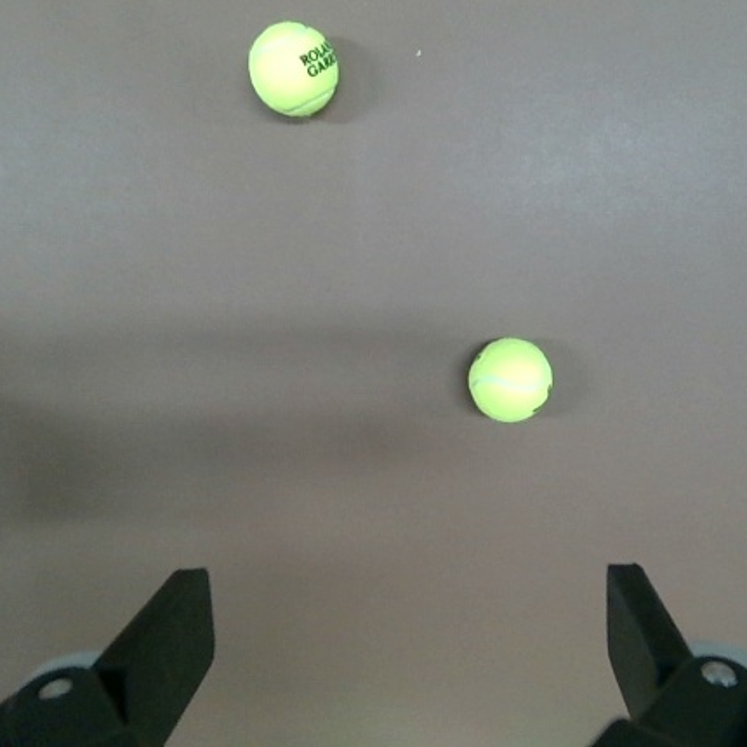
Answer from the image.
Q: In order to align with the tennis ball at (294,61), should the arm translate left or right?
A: left
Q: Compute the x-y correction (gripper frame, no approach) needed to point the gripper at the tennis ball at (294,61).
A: 104 millimetres to the left, 220 millimetres up
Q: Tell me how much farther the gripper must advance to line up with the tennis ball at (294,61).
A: 360 millimetres
